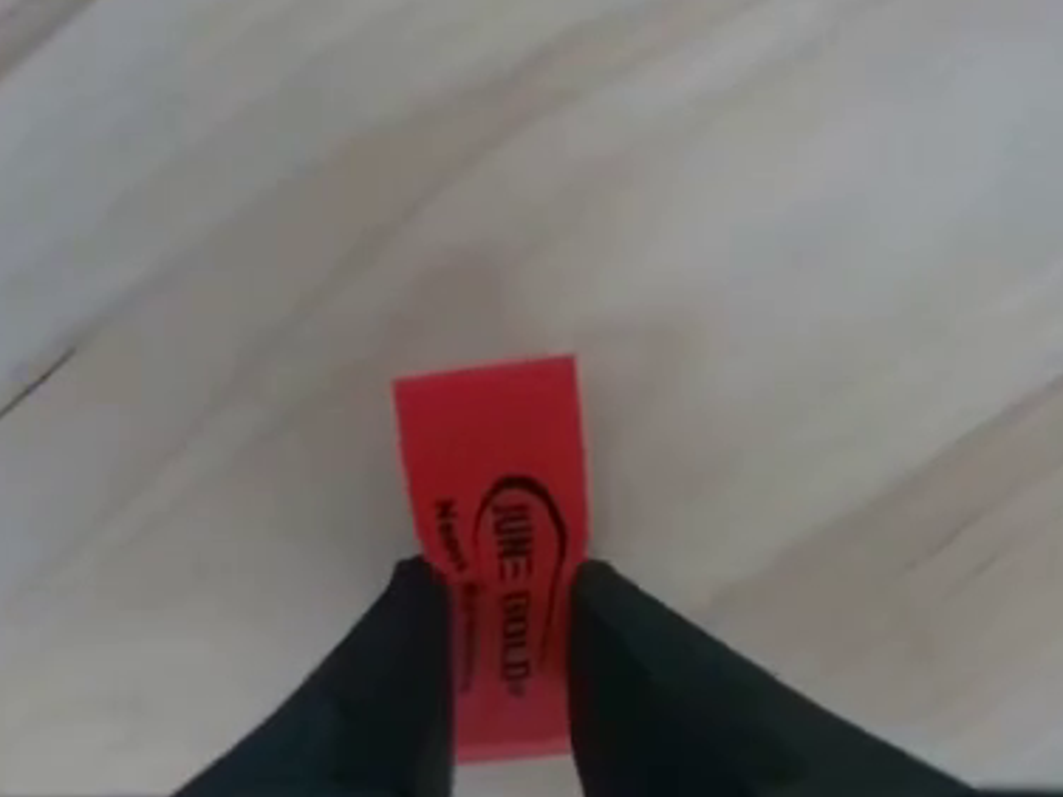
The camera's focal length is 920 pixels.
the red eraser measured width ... 0.017 meters
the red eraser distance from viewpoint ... 0.097 meters
